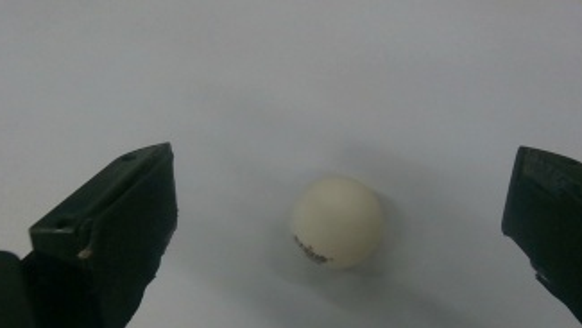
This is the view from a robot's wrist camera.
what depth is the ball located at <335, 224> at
Approximately 15.5 centimetres.
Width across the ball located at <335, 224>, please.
Approximately 3.7 centimetres.
